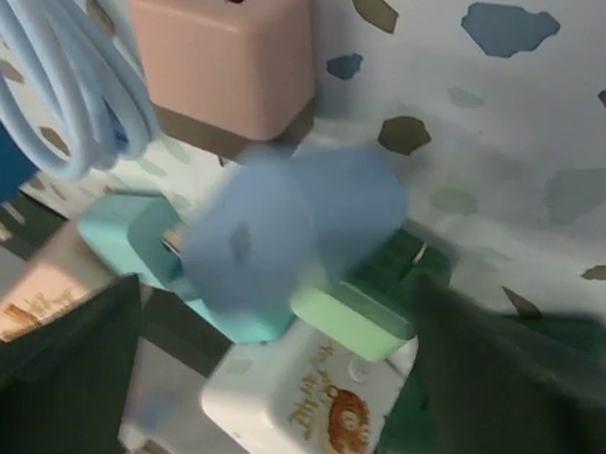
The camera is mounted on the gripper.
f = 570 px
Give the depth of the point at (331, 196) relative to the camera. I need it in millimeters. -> 127 mm.
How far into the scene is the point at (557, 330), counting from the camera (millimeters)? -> 171 mm, roughly.
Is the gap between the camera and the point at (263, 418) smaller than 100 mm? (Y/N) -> N
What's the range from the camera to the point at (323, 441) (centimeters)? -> It's about 22.4 cm away.
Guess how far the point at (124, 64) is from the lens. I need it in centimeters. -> Estimated at 17.7 cm.
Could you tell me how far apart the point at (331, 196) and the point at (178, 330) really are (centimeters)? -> About 26.2 cm, straight-line.
